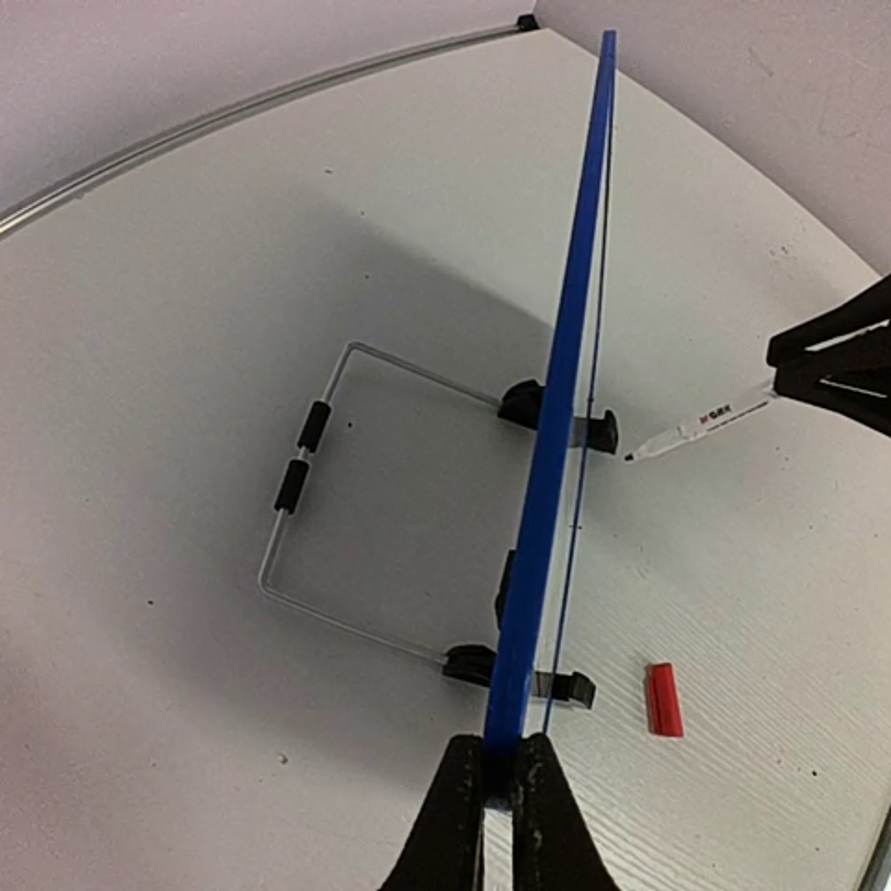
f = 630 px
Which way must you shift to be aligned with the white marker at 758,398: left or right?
Right.

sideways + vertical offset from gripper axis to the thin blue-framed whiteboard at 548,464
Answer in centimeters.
0.7 centimeters right / 3.5 centimeters up.

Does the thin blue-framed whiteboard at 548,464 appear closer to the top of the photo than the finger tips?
Yes.

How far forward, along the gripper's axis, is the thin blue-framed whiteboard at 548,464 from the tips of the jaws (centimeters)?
3.5 centimeters.

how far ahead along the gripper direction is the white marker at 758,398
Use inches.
6.8 inches.

